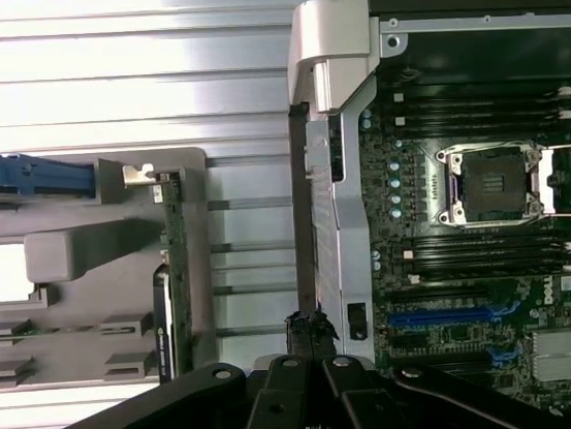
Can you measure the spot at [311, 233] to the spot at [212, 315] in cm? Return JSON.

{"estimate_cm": 12.0}

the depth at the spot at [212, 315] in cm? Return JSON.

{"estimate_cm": 37.7}

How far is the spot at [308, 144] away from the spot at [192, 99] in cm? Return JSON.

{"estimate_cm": 12.0}

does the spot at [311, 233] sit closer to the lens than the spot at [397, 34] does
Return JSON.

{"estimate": false}

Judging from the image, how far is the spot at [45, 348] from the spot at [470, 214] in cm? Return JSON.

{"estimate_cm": 40.4}

